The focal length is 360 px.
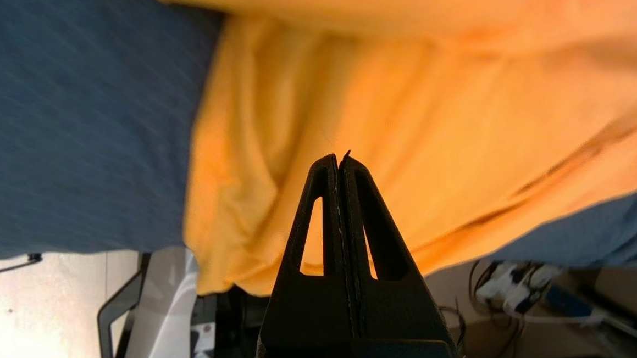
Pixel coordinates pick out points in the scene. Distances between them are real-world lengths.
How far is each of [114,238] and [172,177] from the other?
0.169ft

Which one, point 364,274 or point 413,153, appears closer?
point 364,274

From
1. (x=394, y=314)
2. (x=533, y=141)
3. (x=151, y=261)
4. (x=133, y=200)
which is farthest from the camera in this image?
(x=151, y=261)

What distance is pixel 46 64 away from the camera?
0.400 ft

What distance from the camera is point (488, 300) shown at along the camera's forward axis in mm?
1269

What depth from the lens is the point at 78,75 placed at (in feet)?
0.416

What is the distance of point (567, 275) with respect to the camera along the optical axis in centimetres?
133.3

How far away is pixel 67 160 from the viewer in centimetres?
14.0

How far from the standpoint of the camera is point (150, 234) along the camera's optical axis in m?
0.181

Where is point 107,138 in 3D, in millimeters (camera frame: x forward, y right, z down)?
(141, -85, -16)

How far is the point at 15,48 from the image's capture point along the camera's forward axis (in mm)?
117

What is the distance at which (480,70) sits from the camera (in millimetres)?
194

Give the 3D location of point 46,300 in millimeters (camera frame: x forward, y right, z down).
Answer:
(741, -582, 259)

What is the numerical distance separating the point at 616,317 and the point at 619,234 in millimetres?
1160

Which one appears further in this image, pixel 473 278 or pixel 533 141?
pixel 473 278

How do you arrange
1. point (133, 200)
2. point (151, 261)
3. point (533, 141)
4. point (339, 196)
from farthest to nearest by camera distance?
point (151, 261) > point (533, 141) > point (133, 200) > point (339, 196)

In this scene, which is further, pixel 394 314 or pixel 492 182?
pixel 492 182

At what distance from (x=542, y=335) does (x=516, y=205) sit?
135.7cm

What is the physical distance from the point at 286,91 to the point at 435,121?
90 millimetres

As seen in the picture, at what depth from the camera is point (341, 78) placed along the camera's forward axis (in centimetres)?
16.1

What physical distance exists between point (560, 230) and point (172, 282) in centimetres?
51.1

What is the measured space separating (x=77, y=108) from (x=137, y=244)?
0.085 meters

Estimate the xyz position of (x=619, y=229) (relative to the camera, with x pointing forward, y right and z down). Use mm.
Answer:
(342, 282, 47)
